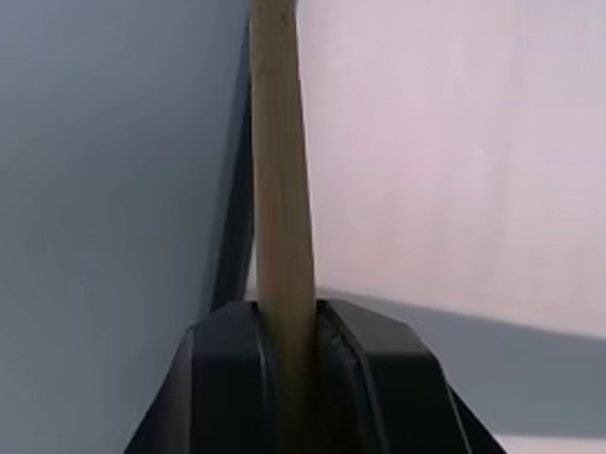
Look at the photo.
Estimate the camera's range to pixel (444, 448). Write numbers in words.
seventy millimetres

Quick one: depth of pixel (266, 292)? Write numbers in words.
ninety-five millimetres

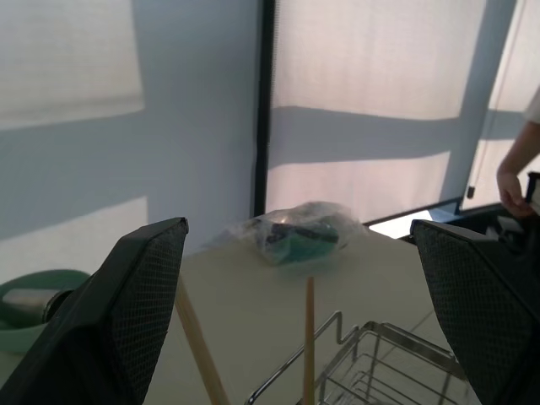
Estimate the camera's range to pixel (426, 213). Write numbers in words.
one thousand five hundred ninety-five millimetres

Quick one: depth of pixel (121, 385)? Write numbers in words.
sixty-three millimetres

